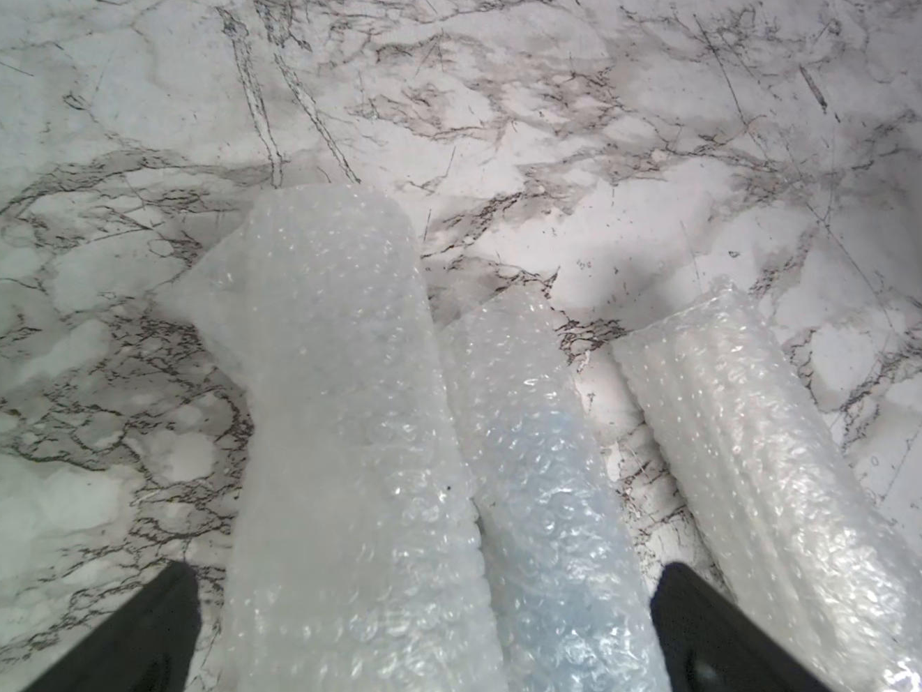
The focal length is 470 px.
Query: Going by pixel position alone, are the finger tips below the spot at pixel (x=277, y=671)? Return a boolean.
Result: False.
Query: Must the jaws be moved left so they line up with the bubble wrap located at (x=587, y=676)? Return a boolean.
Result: False
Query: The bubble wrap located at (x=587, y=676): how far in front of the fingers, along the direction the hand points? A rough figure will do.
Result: 4 centimeters.
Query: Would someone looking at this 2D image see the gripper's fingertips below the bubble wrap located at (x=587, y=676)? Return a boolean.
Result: False.
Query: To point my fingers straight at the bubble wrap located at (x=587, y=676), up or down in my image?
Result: Down.
